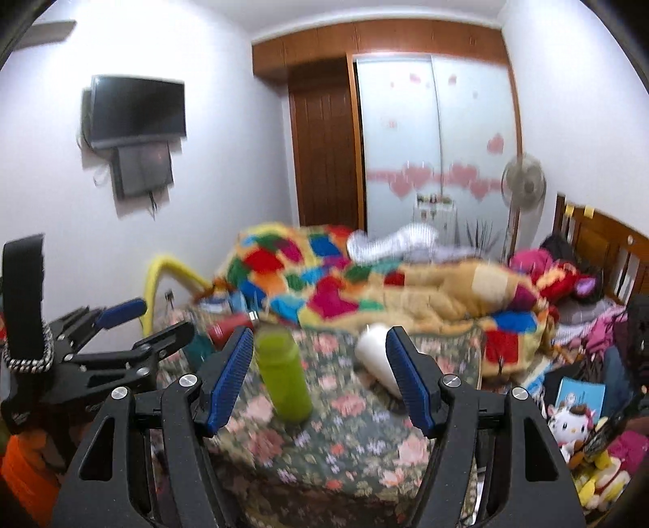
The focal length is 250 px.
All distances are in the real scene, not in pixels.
Straight-line distance, the point at (261, 114) to the point at (471, 84): 2.13 m.
Along the camera's viewing axis, the point at (115, 286) is 1.08 m out.
Between the point at (352, 413) and the point at (354, 123), the one closer to the camera is the point at (352, 413).
Looking at the point at (261, 114) and the point at (471, 84), what sits nearer the lens is the point at (471, 84).
As far as I can tell, the point at (208, 121) is 1.61 m from the camera.
